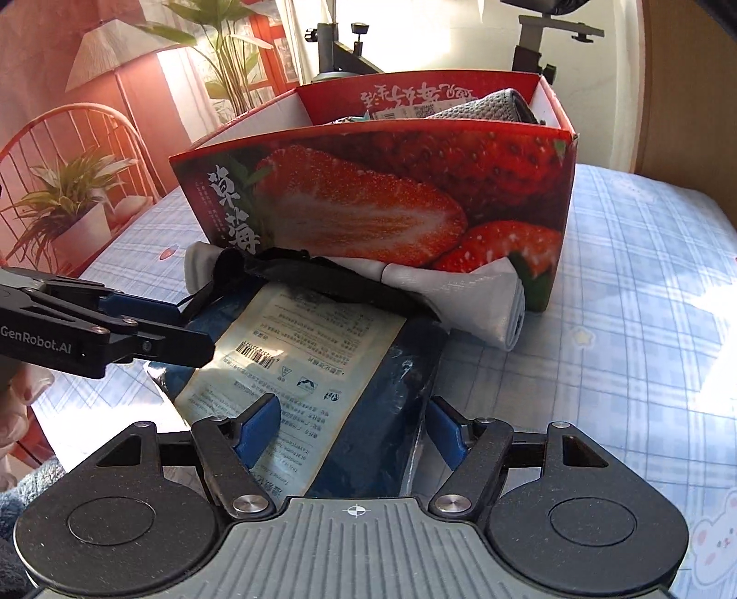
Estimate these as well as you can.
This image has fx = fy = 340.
Estimate how far from the lens the surface at 359,425 is. I need it in cm. Digits only. 13.0
What is the depth value of the surface at 584,269 (cm)? Digits only. 22.8
What's farther from the viewpoint: the potted plant near 69,203 or the red strawberry box near 392,198? potted plant
Looking at this photo, is the blue snack pack near 323,350 or the folded grey cloth near 465,290 farther from where the picture was taken? folded grey cloth
I'm trying to figure out if the surface at 248,250 or the surface at 589,302 is closer to the camera. Which? surface at 589,302
Give me the range from the camera to the black eye mask near 286,270. I need it in cm. Digits only. 20.3
Pick the nearer of the blue checked cloth near 645,286 and the surface at 138,371. blue checked cloth near 645,286
What distance is the surface at 144,310 from the camera at (cm)? Digits only. 19.7
